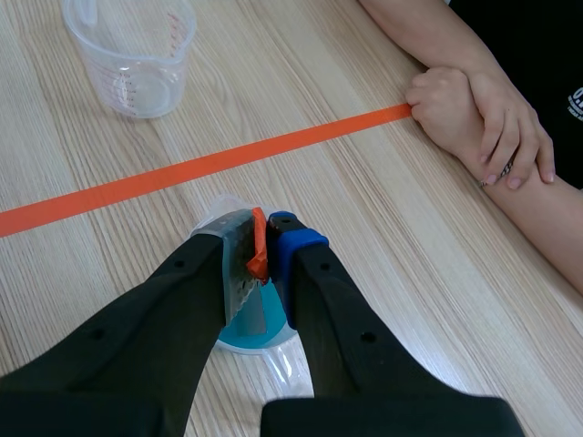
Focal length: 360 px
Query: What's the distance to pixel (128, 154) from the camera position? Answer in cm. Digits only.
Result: 31.6
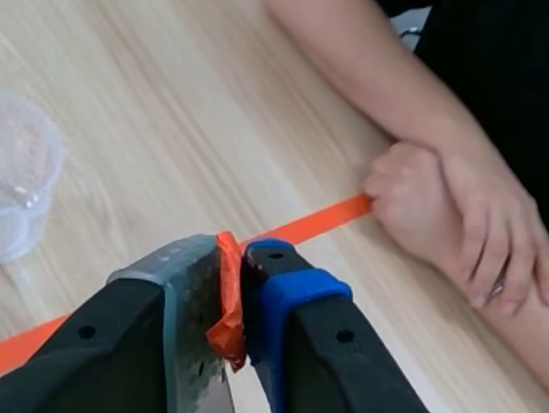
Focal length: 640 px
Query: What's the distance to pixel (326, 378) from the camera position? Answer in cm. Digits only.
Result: 8.2
